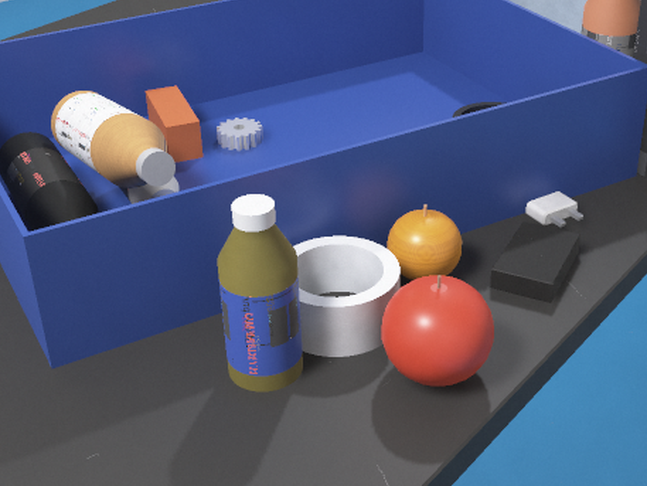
nearer item, the surface at (371,65) vs the bottle at (259,299) - The bottle at (259,299)
depth excess of the surface at (272,148) over the plug at (552,208) - 15 centimeters
depth of the surface at (524,91) - 114 centimeters
closer: the surface at (34,98) or the surface at (278,267) - The surface at (278,267)
the surface at (111,9) depth (from camera) - 150 centimeters
